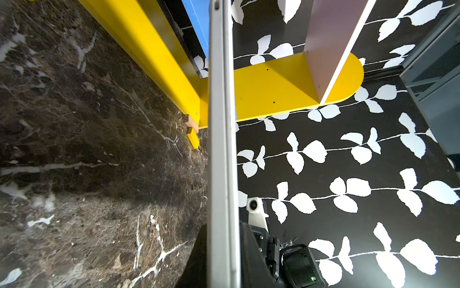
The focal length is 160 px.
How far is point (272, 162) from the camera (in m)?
0.817
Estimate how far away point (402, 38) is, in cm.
66.1
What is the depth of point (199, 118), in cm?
56.5
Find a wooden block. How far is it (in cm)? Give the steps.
Pixel: (192, 136)
Edges: (188, 128), (198, 147)
Span in pixels = √((198 − 188)² + (147 − 128)²) = 21 px
Real span ≈ 6.3 cm
Depth = focal length × real span / span in pixels = 160 × 6.3 / 21 = 48.0 cm
